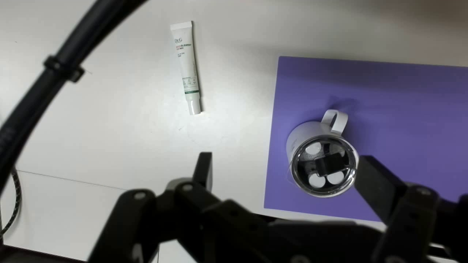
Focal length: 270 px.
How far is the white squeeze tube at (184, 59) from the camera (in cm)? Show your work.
Physical size ≈ 14.3 cm
Endpoints: (181, 23), (191, 114)
Apparent size = √((191 - 181)² + (114 - 23)²) = 92 px
Distance = focal length · physical size / apparent size = 270 · 14.3 / 92 = 42.0 cm
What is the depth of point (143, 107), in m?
0.46
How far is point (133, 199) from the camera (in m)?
0.10
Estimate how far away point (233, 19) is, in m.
0.41
